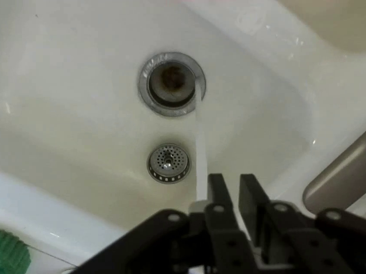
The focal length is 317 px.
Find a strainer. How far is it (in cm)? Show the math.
Pixel: (168, 160)
Edges: (148, 161), (190, 165)
Size in pixels = √((190 - 148)² + (165 - 161)²) = 42 px
Physical size ≈ 8.3 cm
Distance = focal length × physical size / size in pixels = 317 × 8.3 / 42 = 62.6 cm
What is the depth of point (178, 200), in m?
0.634
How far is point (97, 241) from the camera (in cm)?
51.9
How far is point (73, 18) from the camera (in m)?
0.491
